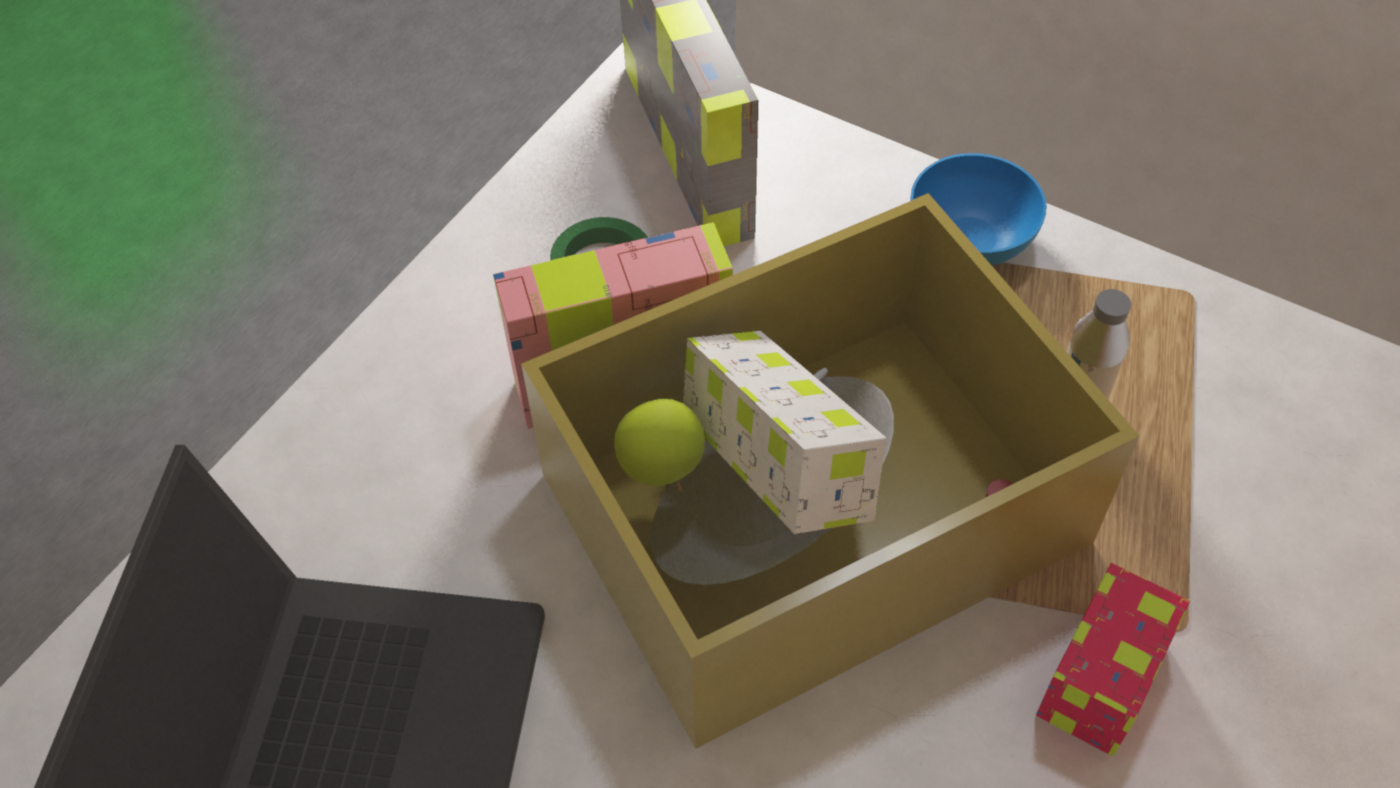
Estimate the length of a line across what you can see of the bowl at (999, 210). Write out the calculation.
Actual size ≈ 12.8 cm
Opposite edges: (937, 161), (1034, 238)
Size in the image = √((1034 − 937)² + (238 − 161)²) = 124 px
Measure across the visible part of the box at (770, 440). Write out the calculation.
Actual size ≈ 9.7 cm
Opposite edges: (741, 476), (820, 382)
Size in the image = √((820 − 741)² + (476 − 382)²) = 123 px
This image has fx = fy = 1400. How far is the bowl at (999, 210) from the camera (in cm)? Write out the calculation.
Depth = focal length × actual size / size in the image = 1400 × 12.8 / 124 = 144.5 cm
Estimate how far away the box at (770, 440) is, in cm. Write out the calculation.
Depth = focal length × actual size / size in the image = 1400 × 9.7 / 123 = 110.4 cm
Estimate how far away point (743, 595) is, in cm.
121.7
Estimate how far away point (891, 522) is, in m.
1.257
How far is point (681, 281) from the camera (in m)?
1.223
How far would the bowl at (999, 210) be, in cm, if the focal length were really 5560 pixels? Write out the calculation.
Depth = focal length × actual size / size in the image = 5560 × 12.8 / 124 = 573.9 cm
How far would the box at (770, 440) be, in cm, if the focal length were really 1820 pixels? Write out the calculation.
Depth = focal length × actual size / size in the image = 1820 × 9.7 / 123 = 143.5 cm
